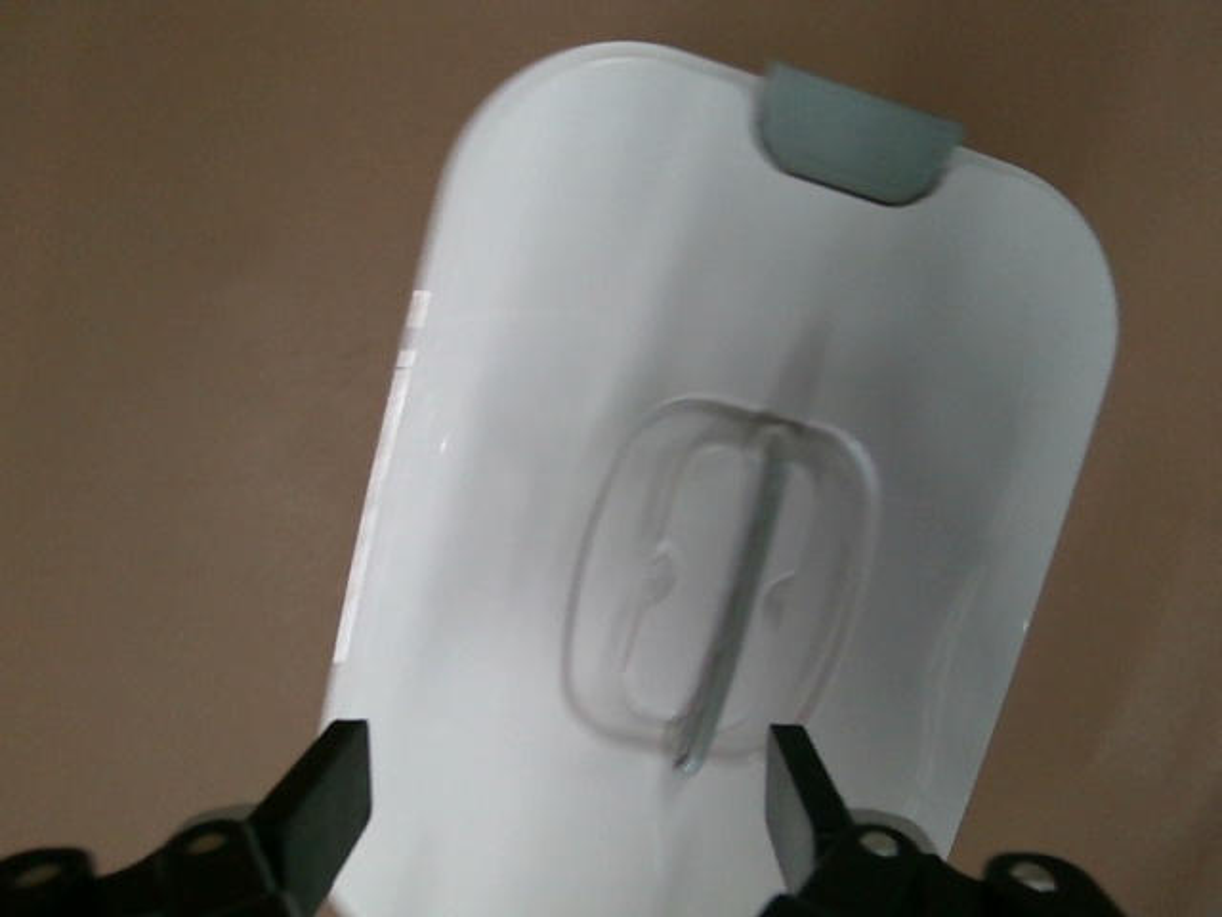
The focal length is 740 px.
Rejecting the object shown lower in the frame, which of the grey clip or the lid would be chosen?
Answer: the grey clip
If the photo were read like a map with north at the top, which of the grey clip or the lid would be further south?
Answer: the lid
